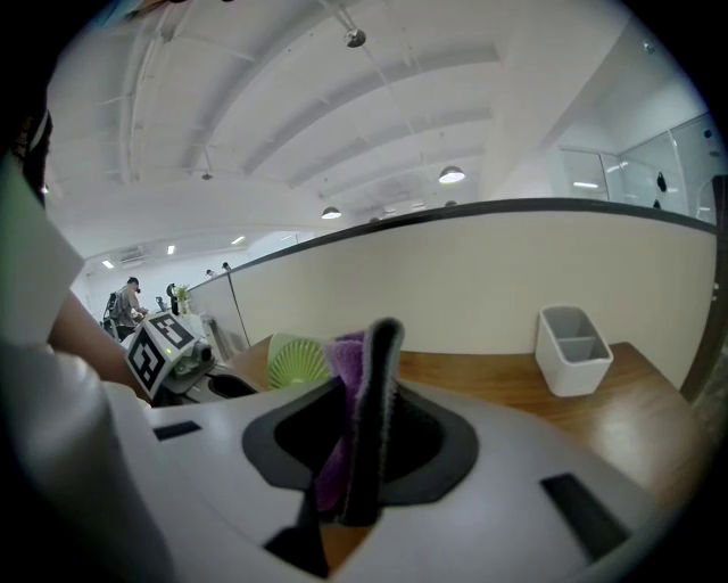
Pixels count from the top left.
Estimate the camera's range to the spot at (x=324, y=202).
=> 532.3 centimeters
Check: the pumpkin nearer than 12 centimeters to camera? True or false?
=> I don't see the pumpkin anywhere in the frame.
